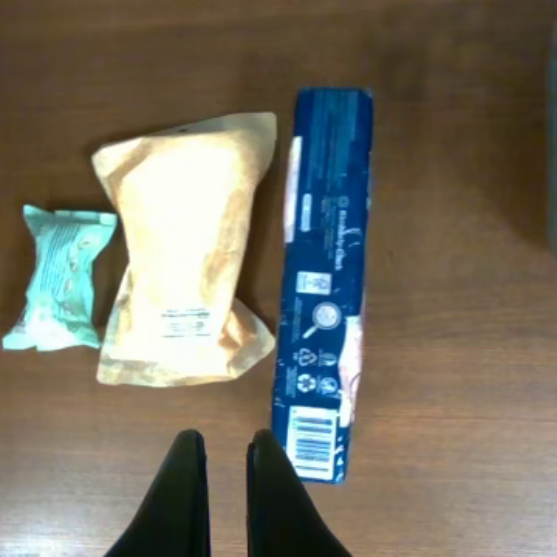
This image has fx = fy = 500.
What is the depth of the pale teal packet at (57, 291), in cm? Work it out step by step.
True size ≈ 11.8 cm
Edges: (50, 350), (69, 211)
Size in pixels = √((69 - 50)² + (350 - 211)²) = 140 px
Depth = focal length · true size / size in pixels = 500 · 11.8 / 140 = 42.1 cm
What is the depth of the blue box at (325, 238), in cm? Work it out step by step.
True size ≈ 26.3 cm
Edges: (310, 480), (335, 88)
Size in pixels = √((335 - 310)² + (480 - 88)²) = 393 px
Depth = focal length · true size / size in pixels = 500 · 26.3 / 393 = 33.5 cm
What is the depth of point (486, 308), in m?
0.389
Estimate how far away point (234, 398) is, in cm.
41.3
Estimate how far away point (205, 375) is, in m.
0.399
